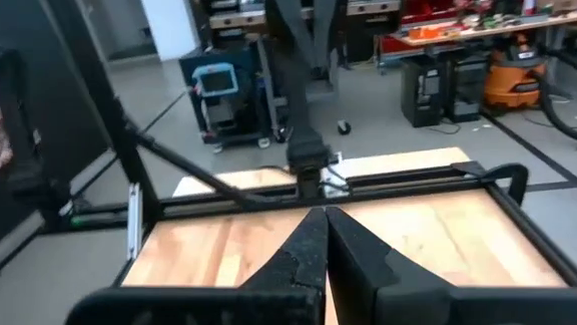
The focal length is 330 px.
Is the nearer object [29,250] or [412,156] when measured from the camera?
[412,156]

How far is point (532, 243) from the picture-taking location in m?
0.522

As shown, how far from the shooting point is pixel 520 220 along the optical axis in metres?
0.557

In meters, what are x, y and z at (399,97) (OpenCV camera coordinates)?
(1.195, -0.697, 3.482)

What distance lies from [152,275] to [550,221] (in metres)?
1.943

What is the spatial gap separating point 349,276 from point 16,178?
856 millimetres

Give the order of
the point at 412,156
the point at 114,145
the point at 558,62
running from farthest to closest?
the point at 558,62 > the point at 412,156 > the point at 114,145

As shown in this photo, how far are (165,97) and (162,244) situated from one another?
4123 mm

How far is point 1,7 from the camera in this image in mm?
2369

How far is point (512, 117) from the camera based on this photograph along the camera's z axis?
2706 mm

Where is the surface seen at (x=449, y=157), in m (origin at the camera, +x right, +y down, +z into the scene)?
(0.385, -0.011, 0.768)

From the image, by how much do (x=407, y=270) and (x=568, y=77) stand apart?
4136mm

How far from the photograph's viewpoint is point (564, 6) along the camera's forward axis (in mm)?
2778

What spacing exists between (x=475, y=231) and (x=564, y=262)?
0.419 feet

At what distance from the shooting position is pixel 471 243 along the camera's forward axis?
54.4 cm

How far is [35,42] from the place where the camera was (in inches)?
103.32

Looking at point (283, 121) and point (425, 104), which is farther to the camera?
point (283, 121)

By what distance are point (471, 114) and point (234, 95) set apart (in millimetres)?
2043

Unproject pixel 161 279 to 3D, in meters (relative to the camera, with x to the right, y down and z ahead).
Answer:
(-0.230, 0.212, 0.584)

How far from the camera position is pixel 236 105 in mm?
2847

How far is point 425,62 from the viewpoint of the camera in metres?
2.723

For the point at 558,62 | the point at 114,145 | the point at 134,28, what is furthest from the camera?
the point at 134,28
